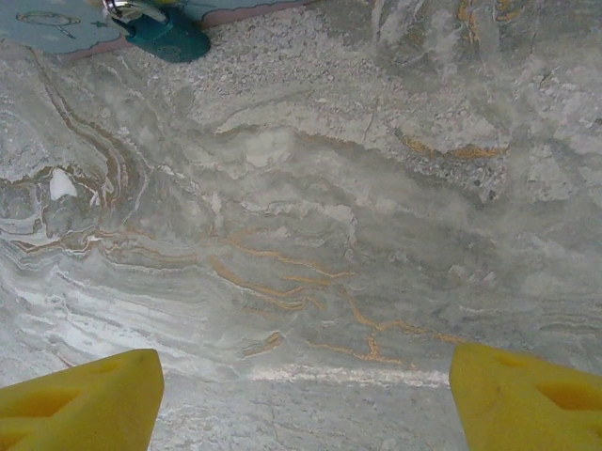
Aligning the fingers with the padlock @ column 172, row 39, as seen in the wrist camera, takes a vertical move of 7.7 cm up.
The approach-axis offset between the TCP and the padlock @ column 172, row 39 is 9.9 cm.
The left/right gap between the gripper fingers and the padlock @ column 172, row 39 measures 5.4 cm left.
